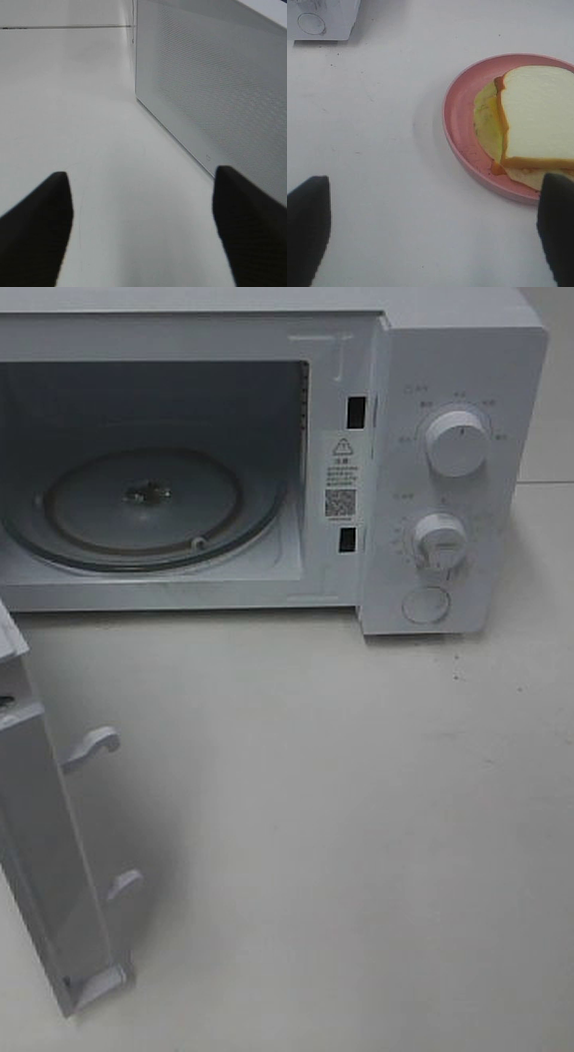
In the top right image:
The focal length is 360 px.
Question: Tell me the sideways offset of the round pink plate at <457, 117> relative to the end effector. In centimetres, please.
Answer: right 3.3

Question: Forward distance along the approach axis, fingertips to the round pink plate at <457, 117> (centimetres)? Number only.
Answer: 29.1

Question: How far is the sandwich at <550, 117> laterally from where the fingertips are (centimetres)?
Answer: right 12.5

